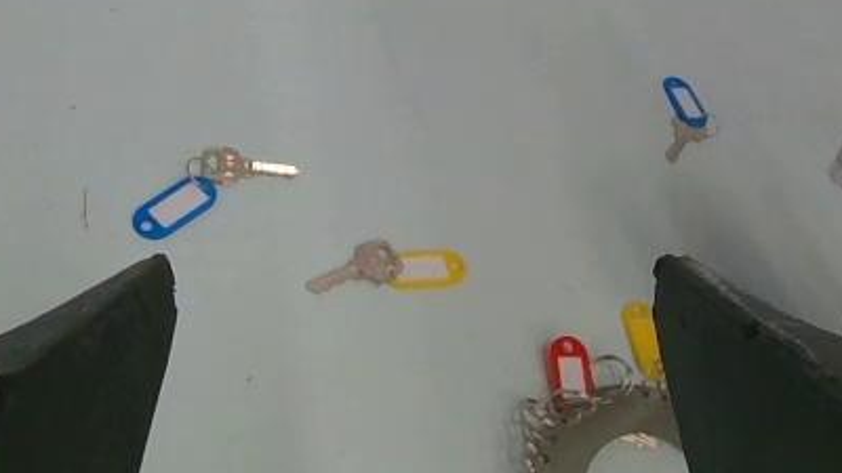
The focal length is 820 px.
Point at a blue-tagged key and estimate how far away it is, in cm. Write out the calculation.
Position in the image: (175, 207)
Opposite edges: (136, 232), (213, 184)
Span in the image = sqrt((213 - 136)**2 + (232 - 184)**2) = 91 px
Actual span ~ 4.8 cm
Distance from the camera = focal length * actual span / span in the image = 820 * 4.8 / 91 = 43.3 cm
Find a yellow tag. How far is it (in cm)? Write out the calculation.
Position in the image: (428, 270)
Opposite edges: (403, 270), (466, 270)
Span in the image = 466 - 403 = 63 px
Actual span ~ 3.6 cm
Distance from the camera = focal length * actual span / span in the image = 820 * 3.6 / 63 = 46.9 cm
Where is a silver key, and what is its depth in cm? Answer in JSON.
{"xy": [377, 261], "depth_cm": 44.8}
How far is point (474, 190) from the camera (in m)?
0.50
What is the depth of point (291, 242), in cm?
44.1
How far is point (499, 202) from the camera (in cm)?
49.8
